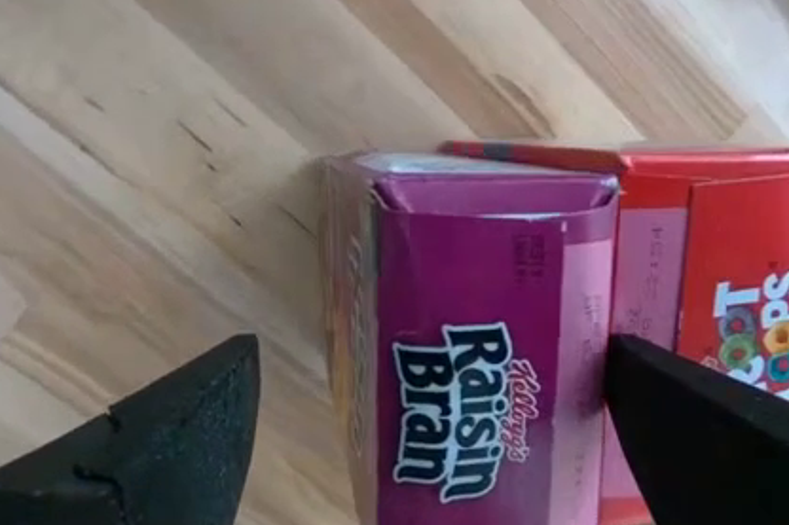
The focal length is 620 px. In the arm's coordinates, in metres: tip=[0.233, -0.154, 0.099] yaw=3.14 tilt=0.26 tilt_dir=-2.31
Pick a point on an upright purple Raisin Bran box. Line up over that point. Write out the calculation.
Upright purple Raisin Bran box: pixel (482, 385)
Where the gripper would land: (449, 358)
Offset right in the image ≈ 0.003 m
Offset up in the image ≈ -0.001 m
Image right, in the arm's axes = (cos(yaw), sin(yaw)) = (cos(3.14), sin(3.14)) = (-1.000, 0.002)
Image up, in the arm's axes = (-sin(yaw), cos(yaw)) = (-0.002, -1.000)
Move = offset right · image right + offset up · image up = 0.003 · (-1.000, 0.002) + (-0.001) · (-0.002, -1.000) = (-0.003, 0.001) m
New position = tip + move = (0.233, -0.154) + (-0.003, 0.001) = (0.230, -0.153) m
Length of the move = √((-0.003)² + 0.001²) = 0.003 m
Lined up already (within 0.02 m)? 0.003 < 0.02, so yes
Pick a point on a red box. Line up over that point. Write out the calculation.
Red box: pixel (729, 323)
Where the gripper would land: (449, 358)
Offset right in the image ≈ 0.054 m
Offset up in the image ≈ 0.004 m
Image right, in the arm's axes = (cos(yaw), sin(yaw)) = (cos(3.14), sin(3.14)) = (-1.000, 0.002)
Image up, in the arm's axes = (-sin(yaw), cos(yaw)) = (-0.002, -1.000)
Move = offset right · image right + offset up · image up = 0.054 · (-1.000, 0.002) + 0.004 · (-0.002, -1.000) = (-0.054, -0.004) m
New position = tip + move = (0.233, -0.154) + (-0.054, -0.004) = (0.179, -0.158) m
Length of the move = √((-0.054)² + (-0.004)²) = 0.054 m
Lined up already (within 0.02 m)? 0.054 ≥ 0.02, so no
